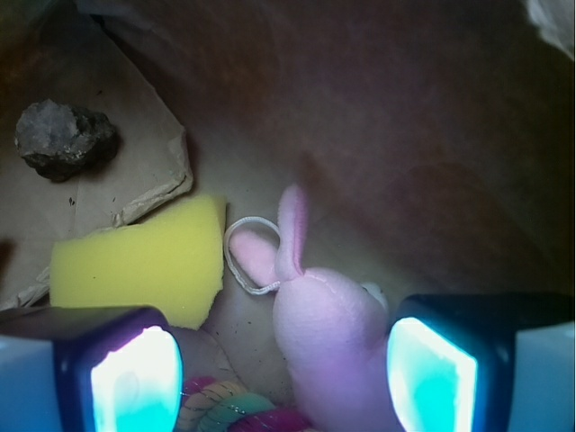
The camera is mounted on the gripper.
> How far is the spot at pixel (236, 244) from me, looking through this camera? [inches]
4.7 inches.
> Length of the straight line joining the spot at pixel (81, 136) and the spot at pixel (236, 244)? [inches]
2.9 inches.
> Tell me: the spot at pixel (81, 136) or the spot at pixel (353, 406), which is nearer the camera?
The spot at pixel (353, 406).
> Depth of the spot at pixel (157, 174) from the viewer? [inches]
5.3 inches.
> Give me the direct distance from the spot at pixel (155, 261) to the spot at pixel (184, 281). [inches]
0.5 inches.
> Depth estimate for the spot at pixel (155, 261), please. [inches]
3.9 inches.
